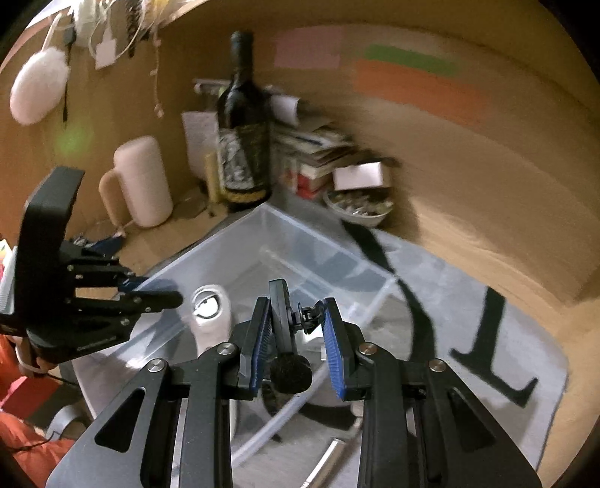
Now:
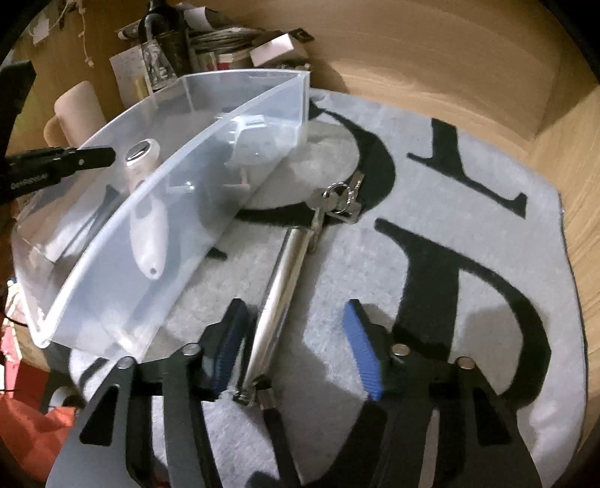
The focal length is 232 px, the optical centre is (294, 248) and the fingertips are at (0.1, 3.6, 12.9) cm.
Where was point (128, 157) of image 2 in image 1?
[196, 305]
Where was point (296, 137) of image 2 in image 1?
[364, 318]
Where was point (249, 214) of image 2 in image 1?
[305, 407]
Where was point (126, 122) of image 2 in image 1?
[195, 260]
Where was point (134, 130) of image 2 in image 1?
[203, 267]
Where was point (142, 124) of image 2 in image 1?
[212, 260]
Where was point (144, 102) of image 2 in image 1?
[216, 238]
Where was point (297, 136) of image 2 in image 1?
[364, 318]
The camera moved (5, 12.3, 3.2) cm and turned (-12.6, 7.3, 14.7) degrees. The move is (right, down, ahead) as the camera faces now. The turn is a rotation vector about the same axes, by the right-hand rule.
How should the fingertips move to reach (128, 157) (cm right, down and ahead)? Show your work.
Same point in image 1: (196, 305)
Lens distortion: too large to triangulate
Depth ≈ 16.4 cm
Right of the camera ≈ -15.6 cm
Down from the camera ≈ -8.6 cm
From the fingertips = (right, down, depth) − fingertips = (-15.6, -8.6, 16.4) − (0.1, 3.6, 12.9) = (-15.7, -12.2, 3.5) cm
Between the fingers? no
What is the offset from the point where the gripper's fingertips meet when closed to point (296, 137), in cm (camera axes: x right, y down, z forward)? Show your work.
Same point in image 1: (364, 318)
Lens distortion: too large to triangulate
Depth ≈ 20.8 cm
Right of the camera ≈ 0.3 cm
Down from the camera ≈ -10.8 cm
From the fingertips = (right, down, depth) − fingertips = (0.3, -10.8, 20.8) − (0.1, 3.6, 12.9) = (0.2, -14.4, 7.9) cm
Between the fingers? no
